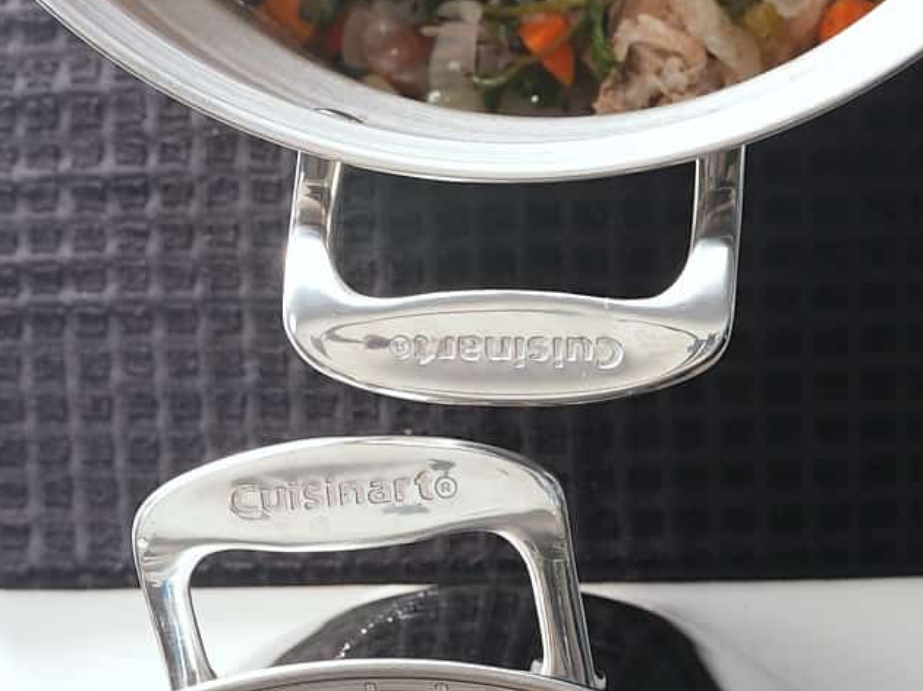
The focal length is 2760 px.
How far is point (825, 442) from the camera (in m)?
0.660
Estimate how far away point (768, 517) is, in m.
0.661
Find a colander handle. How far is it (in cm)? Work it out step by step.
Location: (510, 321)
Edges: (284, 316), (731, 311)
Span in the image = sqrt((731 - 284)^2 + (316 - 311)^2) = 447 px
Actual span: about 8.7 cm
Distance = focal length * actual span / span in the image = 2760 * 8.7 / 447 = 53.7 cm
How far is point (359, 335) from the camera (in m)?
0.542
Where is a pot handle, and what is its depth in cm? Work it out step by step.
Location: (358, 516)
Edges: (136, 527), (569, 527)
Span in the image = 569 - 136 = 433 px
Actual span: about 7.9 cm
Distance = focal length * actual span / span in the image = 2760 * 7.9 / 433 = 50.4 cm
